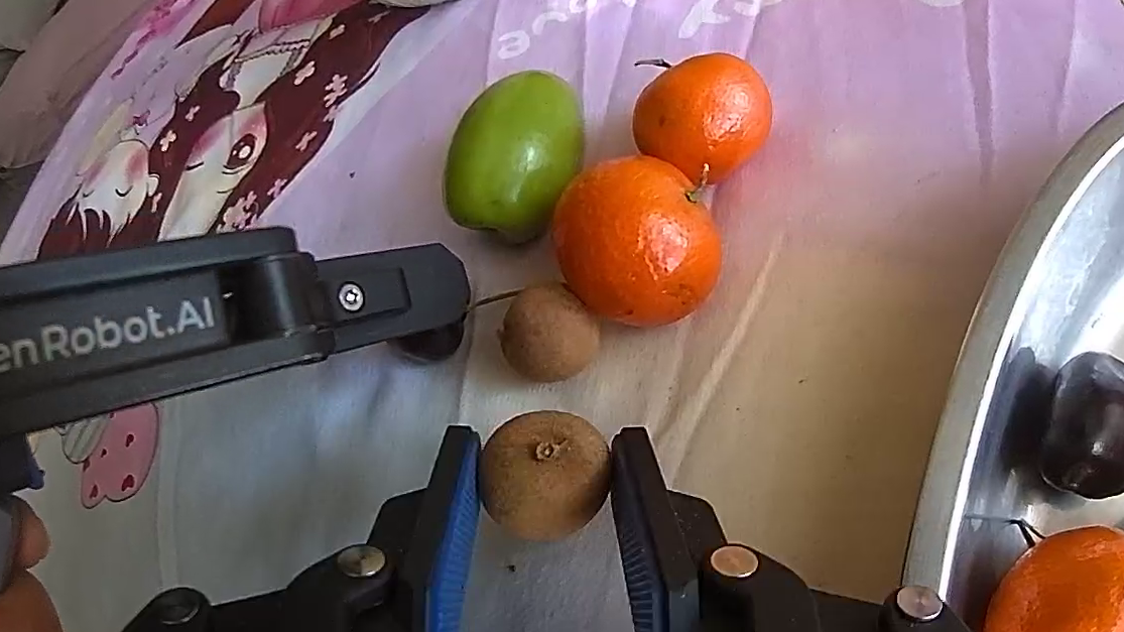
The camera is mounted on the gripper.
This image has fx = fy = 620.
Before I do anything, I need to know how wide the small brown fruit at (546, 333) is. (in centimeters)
approximately 2.3 centimeters
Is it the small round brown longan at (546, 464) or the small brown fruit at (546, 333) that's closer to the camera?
the small round brown longan
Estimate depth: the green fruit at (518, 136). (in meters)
approximately 0.159 meters
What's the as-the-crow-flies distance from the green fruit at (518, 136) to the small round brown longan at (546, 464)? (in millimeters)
approximately 87 millimeters
